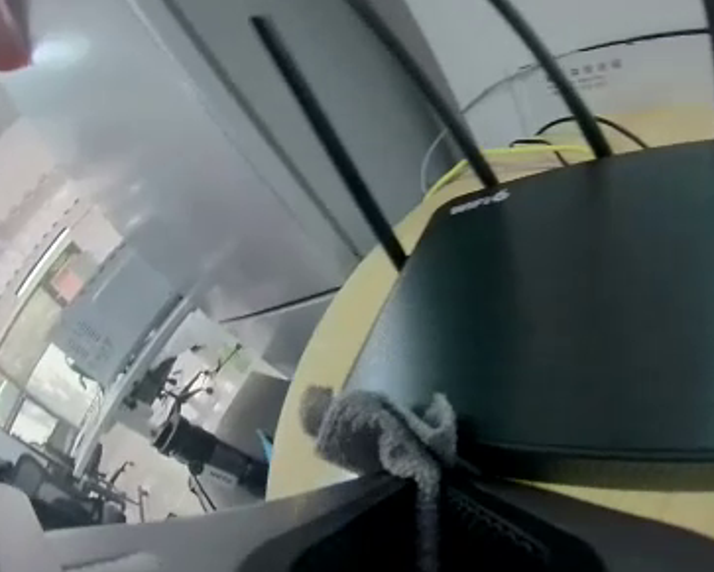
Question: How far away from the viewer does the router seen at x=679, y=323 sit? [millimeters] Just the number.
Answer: 54

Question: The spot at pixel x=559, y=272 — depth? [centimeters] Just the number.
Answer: 9.7

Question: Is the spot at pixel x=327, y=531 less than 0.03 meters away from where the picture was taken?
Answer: no

